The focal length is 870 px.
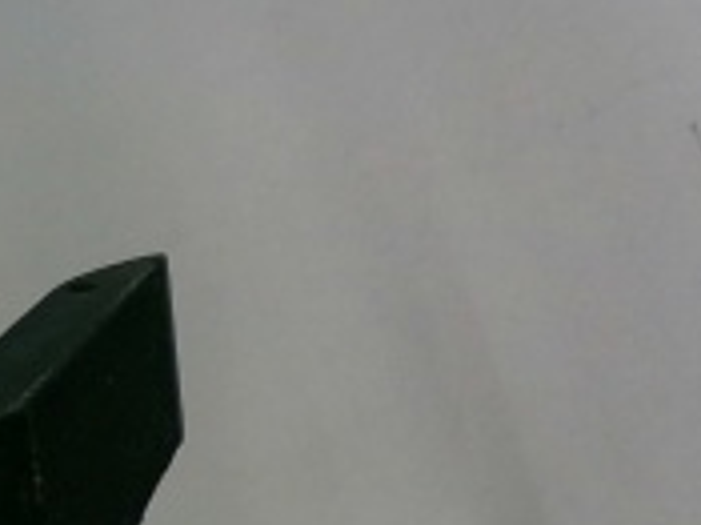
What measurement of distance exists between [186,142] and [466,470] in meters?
0.12

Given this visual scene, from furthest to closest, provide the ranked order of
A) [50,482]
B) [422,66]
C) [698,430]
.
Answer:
[422,66] > [698,430] > [50,482]

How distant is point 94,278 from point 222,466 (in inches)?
5.89

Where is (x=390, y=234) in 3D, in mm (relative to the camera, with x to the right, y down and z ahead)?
(12, -8, 244)

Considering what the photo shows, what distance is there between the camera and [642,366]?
0.23 m

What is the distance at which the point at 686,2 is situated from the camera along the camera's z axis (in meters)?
0.25

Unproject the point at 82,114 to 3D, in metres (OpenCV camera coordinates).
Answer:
(-0.076, -0.043, 0.256)

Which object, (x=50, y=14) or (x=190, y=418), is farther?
(x=50, y=14)

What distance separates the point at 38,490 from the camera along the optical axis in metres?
0.07

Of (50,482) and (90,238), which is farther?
(90,238)

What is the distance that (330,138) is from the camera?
0.25 meters

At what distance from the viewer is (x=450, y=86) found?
0.25 m

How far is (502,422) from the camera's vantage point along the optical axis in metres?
0.23

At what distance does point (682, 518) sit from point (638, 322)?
54mm

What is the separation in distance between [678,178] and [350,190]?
0.09m

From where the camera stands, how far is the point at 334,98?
9.89 inches

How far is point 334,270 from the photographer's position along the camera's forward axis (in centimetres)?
24.3

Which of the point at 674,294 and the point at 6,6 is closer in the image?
the point at 674,294

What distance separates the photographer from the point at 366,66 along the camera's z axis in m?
0.25

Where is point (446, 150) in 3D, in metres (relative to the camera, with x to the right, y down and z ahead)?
(0.028, -0.032, 0.247)

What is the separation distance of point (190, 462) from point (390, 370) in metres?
0.06

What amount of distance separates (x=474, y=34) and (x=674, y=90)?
0.06 m

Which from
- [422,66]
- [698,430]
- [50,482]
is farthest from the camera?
[422,66]
